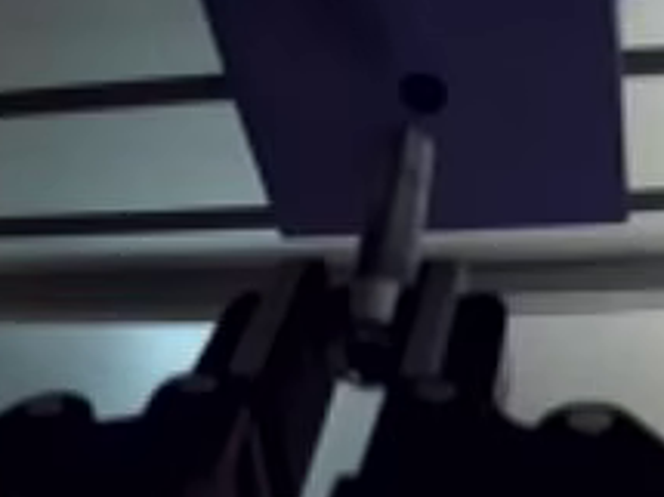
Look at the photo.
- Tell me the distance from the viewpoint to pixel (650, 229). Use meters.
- 0.336 m
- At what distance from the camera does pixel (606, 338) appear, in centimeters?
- 35.6 cm
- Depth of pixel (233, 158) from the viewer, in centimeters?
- 34.1 cm
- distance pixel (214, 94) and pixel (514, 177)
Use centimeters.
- 12.1 cm
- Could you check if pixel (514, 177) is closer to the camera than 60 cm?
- yes
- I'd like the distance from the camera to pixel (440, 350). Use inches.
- 5.9 in
